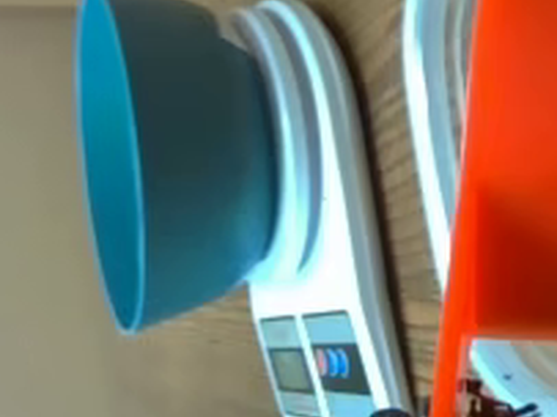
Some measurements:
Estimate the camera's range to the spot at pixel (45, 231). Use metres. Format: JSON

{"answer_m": 1.20}

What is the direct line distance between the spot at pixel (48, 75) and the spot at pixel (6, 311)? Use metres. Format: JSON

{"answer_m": 0.30}

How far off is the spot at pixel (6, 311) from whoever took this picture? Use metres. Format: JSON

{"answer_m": 1.19}

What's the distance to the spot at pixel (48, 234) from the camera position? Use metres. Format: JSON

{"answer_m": 1.21}

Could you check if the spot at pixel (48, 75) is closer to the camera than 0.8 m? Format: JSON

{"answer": false}

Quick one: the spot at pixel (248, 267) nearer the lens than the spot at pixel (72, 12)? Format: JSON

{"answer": true}

